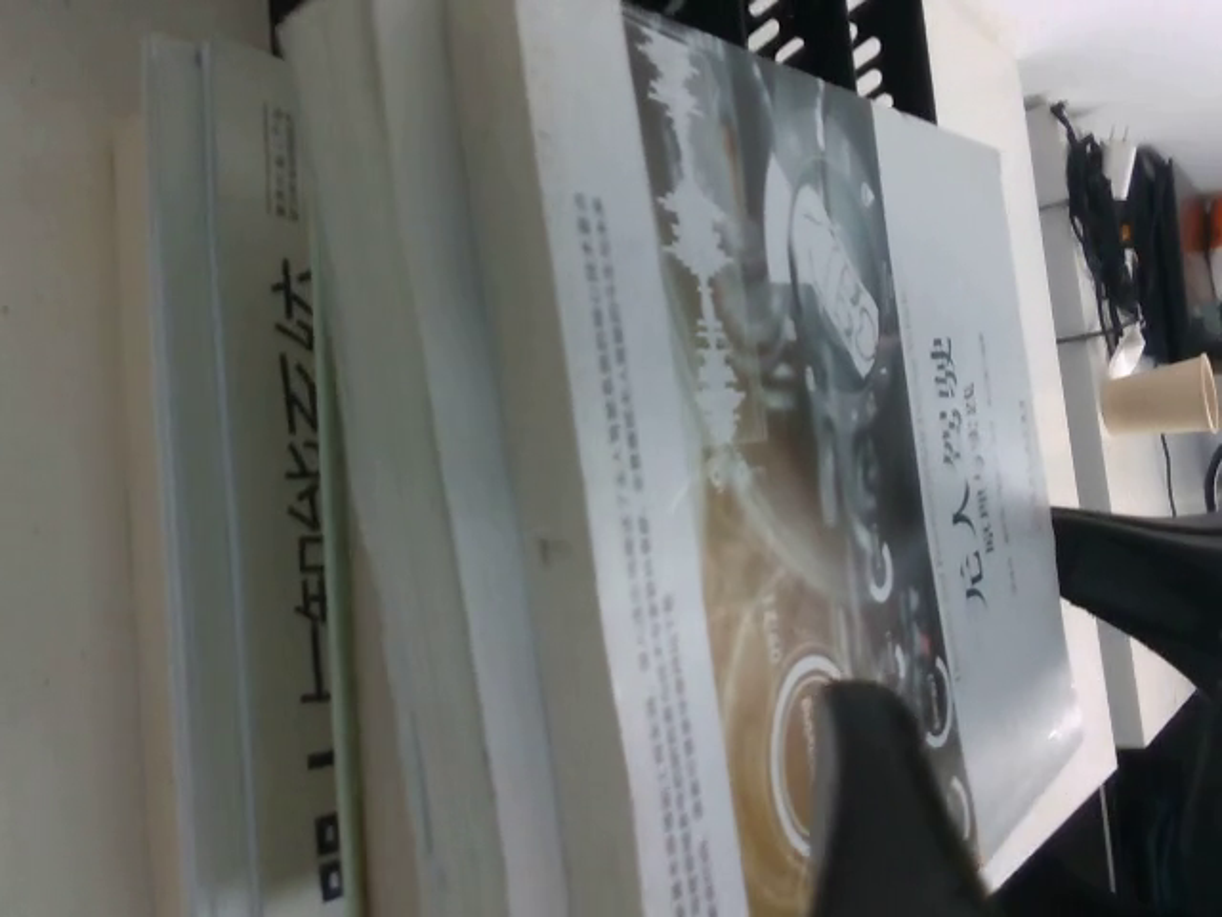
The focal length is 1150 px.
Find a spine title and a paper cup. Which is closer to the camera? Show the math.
Spine title: at (312, 608), depth ≈ 24.3 cm
Paper cup: at (1158, 400), depth ≈ 104.8 cm
Depths: 24.3 < 104.8
Closer to the camera: spine title
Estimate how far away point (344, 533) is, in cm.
24.7
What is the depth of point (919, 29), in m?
0.448
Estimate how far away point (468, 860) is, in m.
0.176
